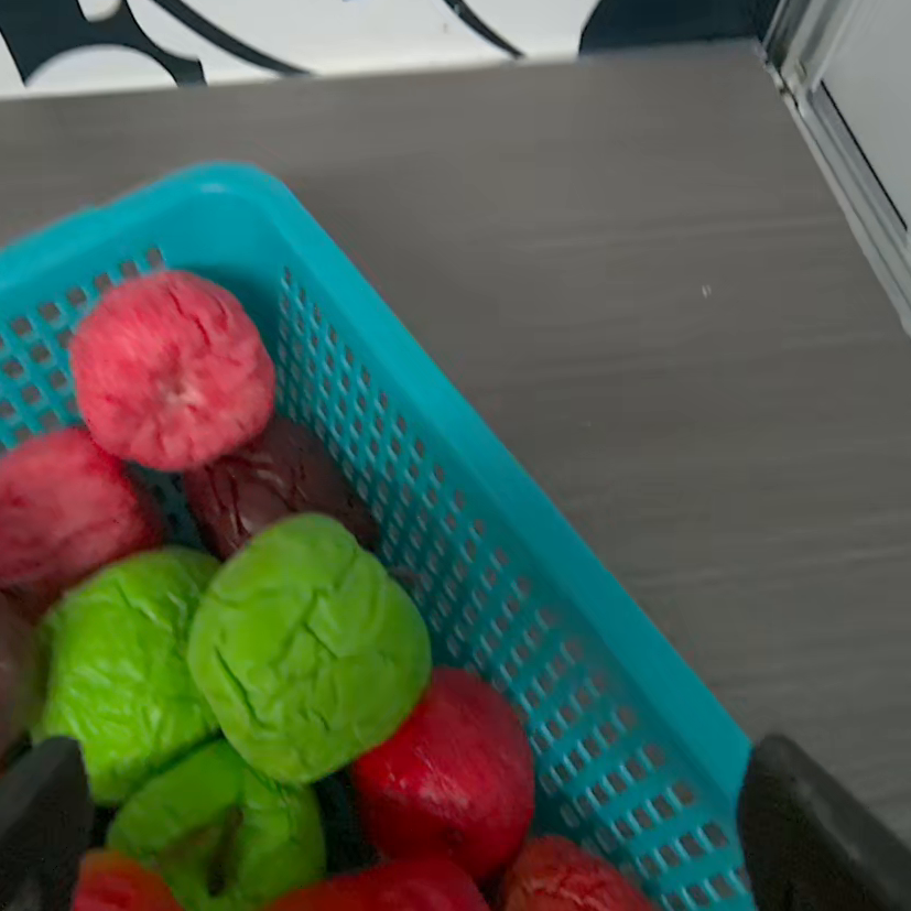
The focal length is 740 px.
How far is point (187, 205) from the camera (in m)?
0.278
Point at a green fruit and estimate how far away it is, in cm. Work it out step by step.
Pixel: (306, 648)
Edges: (227, 563), (381, 740)
Span in pixels = sqrt((381 - 227)**2 + (740 - 563)**2) = 235 px
Physical span ~ 6.3 cm
Distance = focal length * physical span / span in pixels = 740 * 6.3 / 235 = 19.8 cm
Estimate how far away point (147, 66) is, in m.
0.486
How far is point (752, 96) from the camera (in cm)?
48.0
